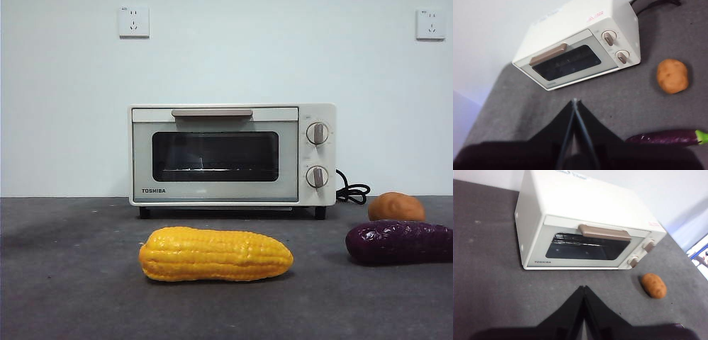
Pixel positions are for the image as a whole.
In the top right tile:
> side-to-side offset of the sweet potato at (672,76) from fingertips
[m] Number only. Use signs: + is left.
-0.213
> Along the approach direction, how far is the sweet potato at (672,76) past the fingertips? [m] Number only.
0.269
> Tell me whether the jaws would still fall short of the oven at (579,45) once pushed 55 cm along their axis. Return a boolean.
False
